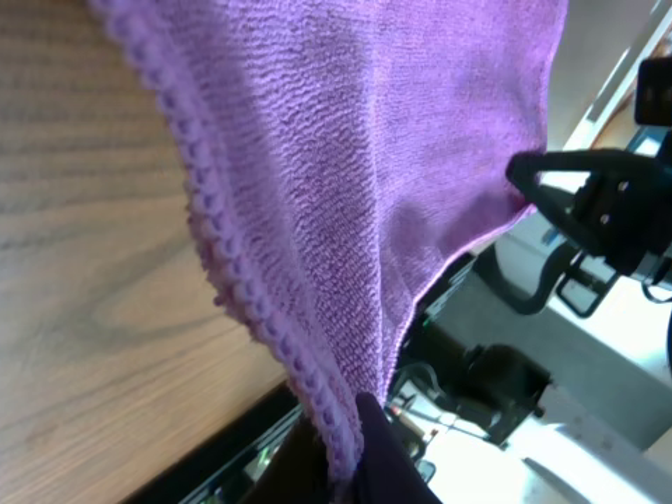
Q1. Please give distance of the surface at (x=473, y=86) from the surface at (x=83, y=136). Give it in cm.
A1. Roughly 18.7 cm.

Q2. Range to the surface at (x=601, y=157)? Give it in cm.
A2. Its depth is about 25.8 cm.

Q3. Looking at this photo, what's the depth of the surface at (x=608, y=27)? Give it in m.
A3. Around 0.571 m.

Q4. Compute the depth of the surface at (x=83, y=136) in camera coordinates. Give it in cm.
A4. Roughly 11.5 cm.

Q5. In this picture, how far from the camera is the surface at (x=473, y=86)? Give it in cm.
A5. About 23.3 cm.

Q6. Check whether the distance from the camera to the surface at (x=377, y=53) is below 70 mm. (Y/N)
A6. N.

